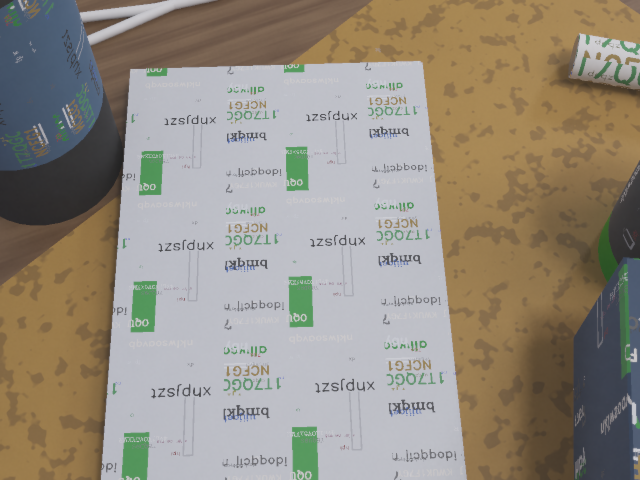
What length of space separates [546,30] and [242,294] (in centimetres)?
18.1

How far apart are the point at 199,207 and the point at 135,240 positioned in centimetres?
2.7

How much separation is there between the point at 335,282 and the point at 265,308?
27mm

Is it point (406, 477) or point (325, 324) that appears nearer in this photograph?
point (406, 477)

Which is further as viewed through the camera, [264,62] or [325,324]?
[264,62]

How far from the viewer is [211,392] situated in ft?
1.063

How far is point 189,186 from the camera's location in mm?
362

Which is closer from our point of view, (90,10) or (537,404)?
(537,404)

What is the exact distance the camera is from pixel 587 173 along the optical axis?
0.379 meters

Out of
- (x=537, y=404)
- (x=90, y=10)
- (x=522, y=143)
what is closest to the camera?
(x=537, y=404)

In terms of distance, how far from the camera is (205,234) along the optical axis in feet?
1.156

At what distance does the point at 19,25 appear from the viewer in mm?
279

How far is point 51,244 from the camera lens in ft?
1.196

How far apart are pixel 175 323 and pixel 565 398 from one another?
0.139 metres

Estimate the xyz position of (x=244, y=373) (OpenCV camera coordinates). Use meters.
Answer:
(-0.026, 0.046, 0.327)

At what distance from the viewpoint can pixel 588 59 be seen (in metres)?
0.385

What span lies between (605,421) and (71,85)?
0.201 metres

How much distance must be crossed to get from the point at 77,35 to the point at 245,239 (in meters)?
0.093

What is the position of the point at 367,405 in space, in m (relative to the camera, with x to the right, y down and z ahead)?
(0.016, 0.056, 0.322)

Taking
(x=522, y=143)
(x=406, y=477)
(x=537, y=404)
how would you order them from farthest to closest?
(x=522, y=143), (x=537, y=404), (x=406, y=477)

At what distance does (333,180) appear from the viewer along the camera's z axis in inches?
14.29

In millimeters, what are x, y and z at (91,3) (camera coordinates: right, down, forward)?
(-100, -104, 420)

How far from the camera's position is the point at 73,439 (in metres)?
0.329
